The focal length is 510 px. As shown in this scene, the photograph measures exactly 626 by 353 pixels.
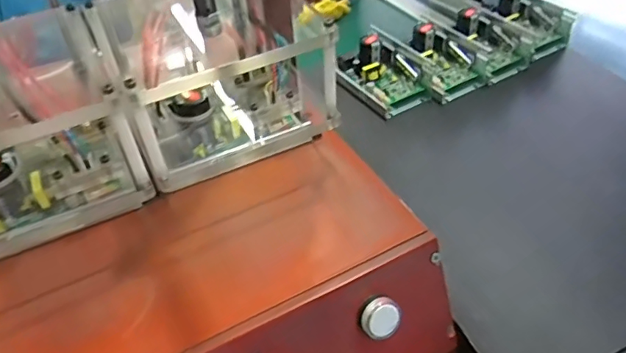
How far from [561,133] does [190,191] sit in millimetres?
387

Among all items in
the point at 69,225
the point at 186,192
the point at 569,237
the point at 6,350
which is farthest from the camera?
the point at 569,237

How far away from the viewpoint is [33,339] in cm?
33.0

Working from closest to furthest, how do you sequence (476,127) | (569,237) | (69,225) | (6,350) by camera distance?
1. (6,350)
2. (69,225)
3. (569,237)
4. (476,127)

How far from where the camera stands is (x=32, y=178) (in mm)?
383

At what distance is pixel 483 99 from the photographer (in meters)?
0.627

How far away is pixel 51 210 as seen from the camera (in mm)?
387

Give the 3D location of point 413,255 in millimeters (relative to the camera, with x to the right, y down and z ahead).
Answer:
(72, 56, 364)

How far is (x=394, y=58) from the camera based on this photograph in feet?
2.137

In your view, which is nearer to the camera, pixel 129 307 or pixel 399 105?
pixel 129 307

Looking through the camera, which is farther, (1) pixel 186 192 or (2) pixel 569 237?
(2) pixel 569 237

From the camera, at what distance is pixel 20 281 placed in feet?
1.185

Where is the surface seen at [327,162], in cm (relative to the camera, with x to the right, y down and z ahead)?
(1.3, -1.2, 43.5)

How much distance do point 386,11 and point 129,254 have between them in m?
0.743

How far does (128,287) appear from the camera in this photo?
35.3 centimetres

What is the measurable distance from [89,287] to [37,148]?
0.123 m

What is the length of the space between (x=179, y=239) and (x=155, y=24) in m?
0.171

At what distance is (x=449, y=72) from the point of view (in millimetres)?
650

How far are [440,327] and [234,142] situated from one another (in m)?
0.222

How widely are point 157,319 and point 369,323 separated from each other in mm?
141

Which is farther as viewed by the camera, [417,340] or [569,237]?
[569,237]

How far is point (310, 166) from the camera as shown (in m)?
0.430

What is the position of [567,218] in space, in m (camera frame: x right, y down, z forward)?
(0.250, 0.041, 0.495)
